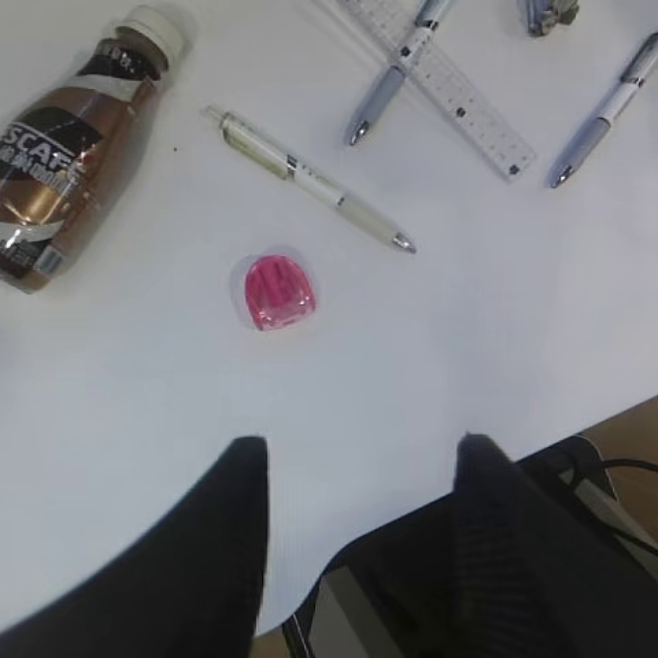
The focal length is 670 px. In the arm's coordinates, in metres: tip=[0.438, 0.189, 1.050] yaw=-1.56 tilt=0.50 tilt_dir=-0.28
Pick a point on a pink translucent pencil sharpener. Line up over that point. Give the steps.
Pink translucent pencil sharpener: at (281, 298)
Spot straight below the gripper: (281, 411)
Offset right in the image ≈ -0.002 m
Offset up in the image ≈ 0.064 m
Image right, in the arm's axes = (cos(yaw), sin(yaw)) = (cos(-1.56), sin(-1.56)) = (0.011, -1.000)
Image up, in the arm's axes = (-sin(yaw), cos(yaw)) = (1.000, 0.011)
Move = offset right · image right + offset up · image up = -0.002 · (0.011, -1.000) + 0.064 · (1.000, 0.011) = (0.064, 0.003) m
Goal = tip + move = (0.438, 0.189) + (0.064, 0.003) = (0.502, 0.192) m
Length of the move = √(0.064² + 0.003²) = 0.064 m
Lined up before the move (within 0.02 m)? 0.064 ≥ 0.02, so no
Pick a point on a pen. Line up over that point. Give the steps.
Pen: at (241, 136)
Spot straight below the gripper: (281, 411)
Offset right in the image ≈ -0.027 m
Offset up in the image ≈ 0.160 m
Image right, in the arm's axes = (cos(yaw), sin(yaw)) = (cos(-1.56), sin(-1.56)) = (0.011, -1.000)
Image up, in the arm's axes = (-sin(yaw), cos(yaw)) = (1.000, 0.011)
Move = offset right · image right + offset up · image up = -0.027 · (0.011, -1.000) + 0.160 · (1.000, 0.011) = (0.160, 0.029) m
Goal = tip + move = (0.438, 0.189) + (0.160, 0.029) = (0.598, 0.218) m
Length of the move = √(0.160² + 0.029²) = 0.163 m
Lined up before the move (within 0.02 m)? 0.163 ≥ 0.02, so no
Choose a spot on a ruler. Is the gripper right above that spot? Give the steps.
Ruler: at (469, 110)
Spot straight below the gripper: (281, 411)
Offset right in the image ≈ 0.113 m
Offset up in the image ≈ 0.189 m
Image right, in the arm's axes = (cos(yaw), sin(yaw)) = (cos(-1.56), sin(-1.56)) = (0.011, -1.000)
Image up, in the arm's axes = (-sin(yaw), cos(yaw)) = (1.000, 0.011)
Move = offset right · image right + offset up · image up = 0.113 · (0.011, -1.000) + 0.189 · (1.000, 0.011) = (0.190, -0.111) m
Goal = tip + move = (0.438, 0.189) + (0.190, -0.111) = (0.628, 0.078) m
Length of the move = √(0.190² + (-0.111)²) = 0.220 m
Lined up (within 0.02 m)? 0.220 ≥ 0.02, so no
